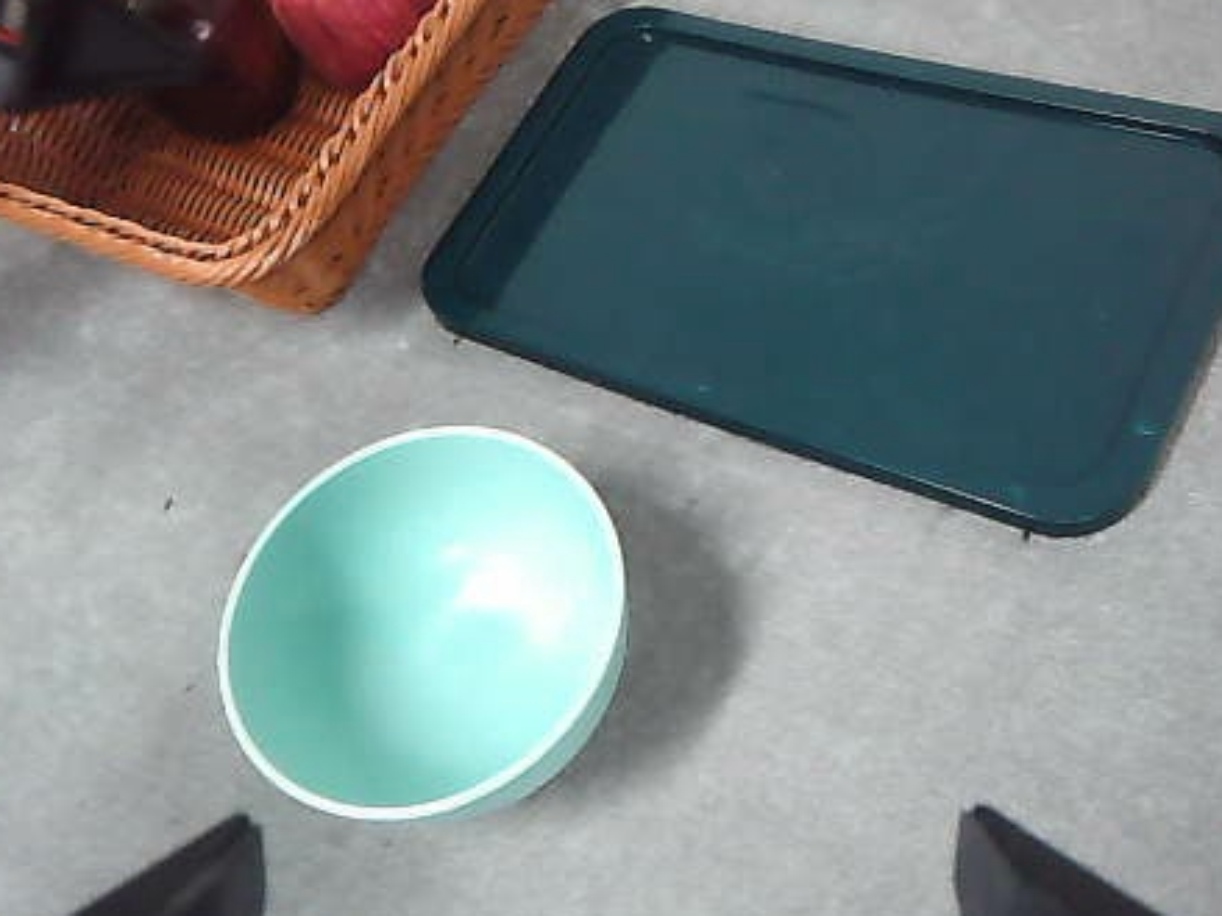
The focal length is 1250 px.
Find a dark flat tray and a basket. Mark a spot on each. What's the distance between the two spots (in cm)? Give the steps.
Dark flat tray: at (853, 263), depth ≈ 43.2 cm
Basket: at (257, 179), depth ≈ 52.0 cm
Difference across the image ≈ 23.6 cm
Depth difference = 52.0 - 43.2 = 8.8 cm
Total distance = √(difference across the image² + depth difference²) = √(23.6² + 8.8²) = 25.2 cm
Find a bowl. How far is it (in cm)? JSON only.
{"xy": [427, 622], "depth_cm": 41.0}
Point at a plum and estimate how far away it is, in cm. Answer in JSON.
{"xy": [218, 40], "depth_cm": 48.4}
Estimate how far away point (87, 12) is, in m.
0.445
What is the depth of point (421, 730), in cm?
39.0
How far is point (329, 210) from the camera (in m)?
0.433
